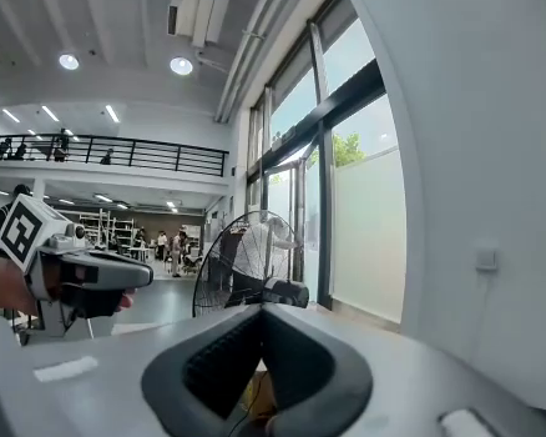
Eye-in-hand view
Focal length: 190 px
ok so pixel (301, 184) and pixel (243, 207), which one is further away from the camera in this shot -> pixel (243, 207)
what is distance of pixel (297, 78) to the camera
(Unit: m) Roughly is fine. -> 2.6 m
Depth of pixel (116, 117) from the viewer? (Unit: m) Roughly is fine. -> 3.7 m
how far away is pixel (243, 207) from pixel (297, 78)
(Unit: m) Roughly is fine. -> 2.7 m
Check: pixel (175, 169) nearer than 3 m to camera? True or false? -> false
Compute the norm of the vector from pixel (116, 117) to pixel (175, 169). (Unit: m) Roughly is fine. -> 2.3 m
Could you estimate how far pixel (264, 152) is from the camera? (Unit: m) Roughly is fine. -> 3.3 m
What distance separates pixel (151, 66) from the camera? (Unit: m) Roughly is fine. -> 3.4 m
